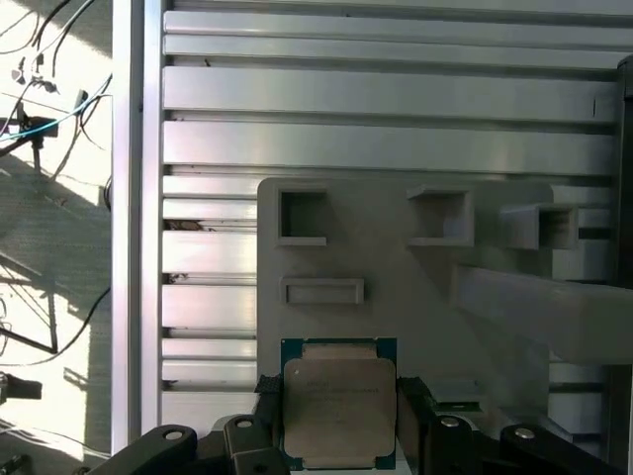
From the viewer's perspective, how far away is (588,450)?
0.300 metres

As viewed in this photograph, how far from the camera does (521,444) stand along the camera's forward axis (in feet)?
0.320

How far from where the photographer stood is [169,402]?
287 mm

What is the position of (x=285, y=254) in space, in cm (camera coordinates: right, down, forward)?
(-2.2, 0.9, 27.9)

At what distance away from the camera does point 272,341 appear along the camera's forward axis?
279 millimetres

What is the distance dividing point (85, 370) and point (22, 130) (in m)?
0.670

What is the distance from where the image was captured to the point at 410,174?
0.288m

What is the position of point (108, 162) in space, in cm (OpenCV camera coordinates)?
(-57.1, -21.8, 106.5)

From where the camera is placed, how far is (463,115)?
28.7cm

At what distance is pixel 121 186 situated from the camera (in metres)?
0.279

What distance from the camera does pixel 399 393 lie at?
0.141 m

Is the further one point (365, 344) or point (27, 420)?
point (27, 420)

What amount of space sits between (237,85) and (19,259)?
111.1 cm

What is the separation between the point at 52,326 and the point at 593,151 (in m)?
1.267

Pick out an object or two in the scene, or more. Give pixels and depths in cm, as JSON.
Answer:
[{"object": "cpu", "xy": [338, 408], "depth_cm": 14.2}, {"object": "slatted aluminium table", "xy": [396, 99], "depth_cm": 28.5}, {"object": "grey holder block", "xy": [396, 287], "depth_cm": 28.3}]

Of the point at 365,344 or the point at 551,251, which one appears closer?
the point at 365,344

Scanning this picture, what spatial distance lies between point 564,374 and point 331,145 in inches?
9.78

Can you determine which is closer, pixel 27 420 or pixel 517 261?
pixel 517 261
